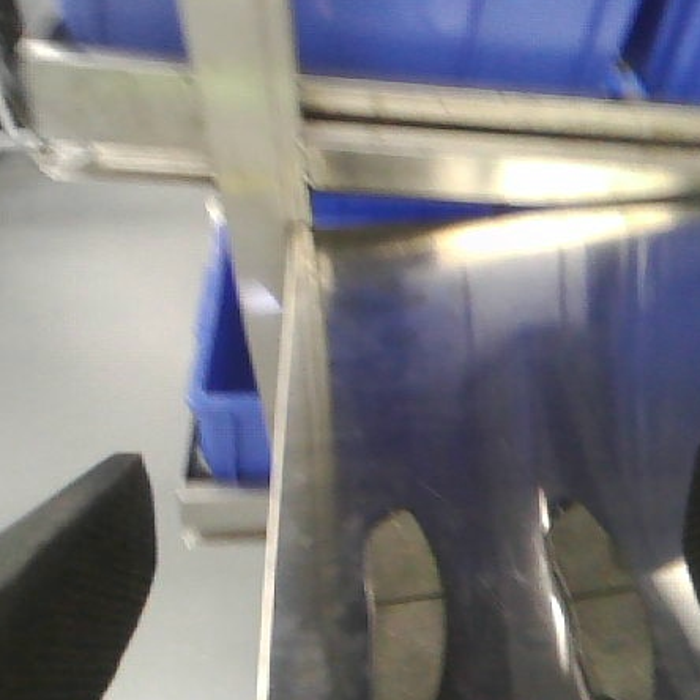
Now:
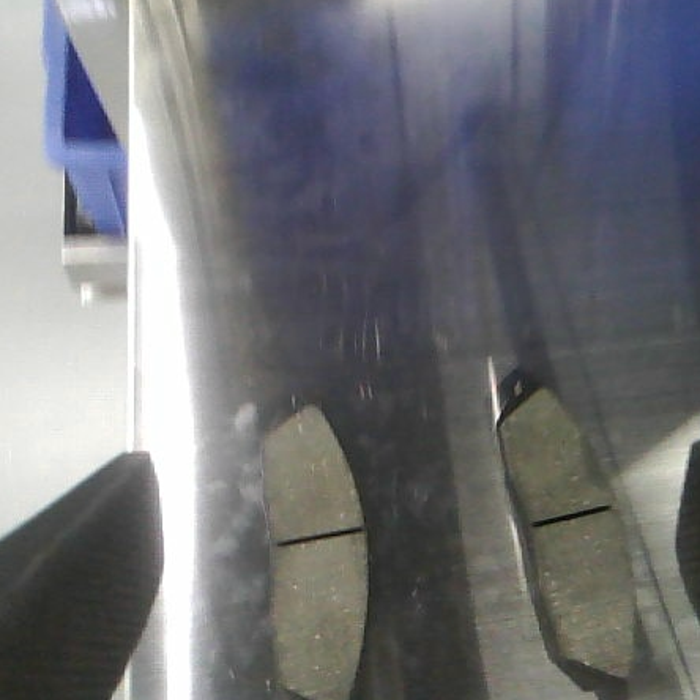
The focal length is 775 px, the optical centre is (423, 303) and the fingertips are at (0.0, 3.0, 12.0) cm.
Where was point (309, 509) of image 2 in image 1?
[402, 580]
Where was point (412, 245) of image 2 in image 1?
[481, 412]
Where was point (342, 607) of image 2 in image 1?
[425, 648]
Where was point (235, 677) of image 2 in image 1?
out of view
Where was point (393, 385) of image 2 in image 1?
[466, 503]
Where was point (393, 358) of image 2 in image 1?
[466, 485]
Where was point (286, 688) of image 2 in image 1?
out of view
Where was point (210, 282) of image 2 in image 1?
[332, 434]
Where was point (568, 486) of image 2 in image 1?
[598, 571]
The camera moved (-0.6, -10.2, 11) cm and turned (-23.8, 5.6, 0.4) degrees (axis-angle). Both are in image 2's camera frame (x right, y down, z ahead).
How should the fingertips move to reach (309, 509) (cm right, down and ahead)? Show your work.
In image 1: (402, 580)
Lens distortion: small
Corrected for the turn = (402, 580) rotated by (23.8, -5.6, -0.4) degrees = (329, 248)
Disparity in y = 248 - 509 = -261 px
Pixels from centre = 248 - 303 = -55 px
Depth = (focal length × move down - pixels from centre × move ahead) / disparity = (775 × (-10.2) - (-55) × 11) / (-261) = (-7905 - (-605)) / (-261) = -7300 / (-261) = 28.0 cm
Right of the camera = (x - centre x) × depth / focal length = (309 - 423) × 28.0 / 775 = -4.1 cm
Down from the camera = (y - centre y) × depth / focal length = (509 - 303) × 28.0 / 775 = 7.4 cm
From the fingertips = (right, down, depth) - fingertips = (-4.1, 7.4, 28.0) - (0.0, 3.0, 12.0) = (-4.1, 4.4, 16.0) cm
Between the fingers? no
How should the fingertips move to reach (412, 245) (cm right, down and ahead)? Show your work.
In image 1: (481, 412)
Lens distortion: small
Corrected for the turn = (481, 412) rotated by (23.8, -5.6, -0.4) degrees = (404, 84)
Disparity in y = 84 - 245 = -161 px
Pixels from centre = 84 - 303 = -219 px
Depth = (focal length × move down - pixels from centre × move ahead) / disparity = (775 × (-10.2) - (-219) × 11) / (-161) = (-7905 - (-2409)) / (-161) = -5496 / (-161) = 34.1 cm
Right of the camera = (x - centre x) × depth / focal length = (412 - 423) × 34.1 / 775 = -0.5 cm
Down from the camera = (y - centre y) × depth / focal length = (245 - 303) × 34.1 / 775 = -2.6 cm
From the fingertips = (right, down, depth) - fingertips = (-0.5, -2.6, 34.1) - (0.0, 3.0, 12.0) = (-0.5, -5.6, 22.1) cm
Between the fingers? no
